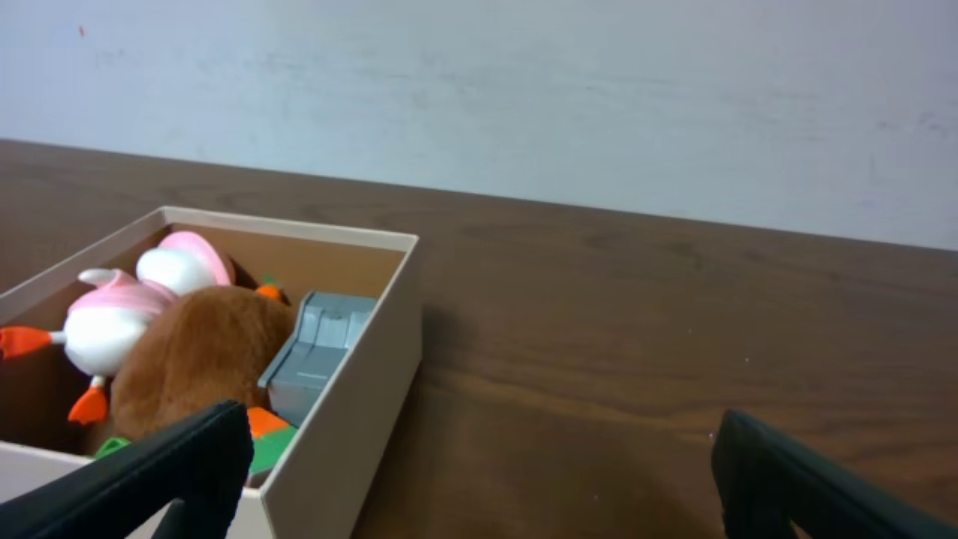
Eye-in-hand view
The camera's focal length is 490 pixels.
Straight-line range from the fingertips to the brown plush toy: twenty centimetres.
